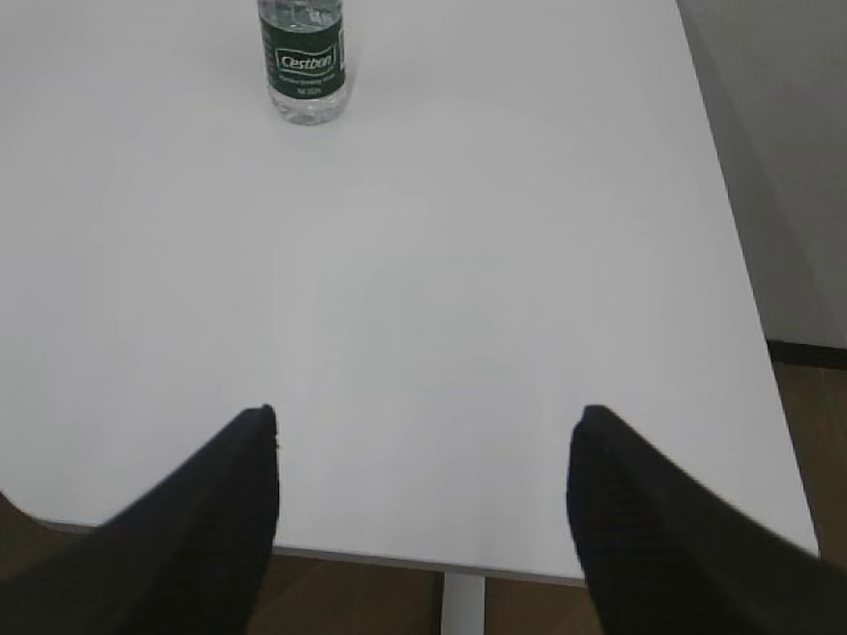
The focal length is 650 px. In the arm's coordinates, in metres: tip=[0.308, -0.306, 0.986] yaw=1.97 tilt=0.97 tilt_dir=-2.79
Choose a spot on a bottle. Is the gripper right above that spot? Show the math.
Bottle: pixel (301, 29)
Going straight down, the gripper lands at: (381, 590)
Gap right in the image ≈ -0.060 m
Gap up in the image ≈ 0.334 m
Image right, in the arm's axes = (cos(yaw), sin(yaw)) = (cos(1.97), sin(1.97)) = (-0.389, 0.921)
Image up, in the arm's axes = (-sin(yaw), cos(yaw)) = (-0.921, -0.389)
Move = gap right × image right + gap up × image up = -0.060 × (-0.389, 0.921) + 0.334 × (-0.921, -0.389) = (-0.284, -0.185) m
Target = tip + move = (0.308, -0.306) + (-0.284, -0.185) = (0.024, -0.491) m
Distance to move = √((-0.284)² + (-0.185)²) = 0.339 m
Lined up (within 0.02 m)? 0.339 ≥ 0.02, so no
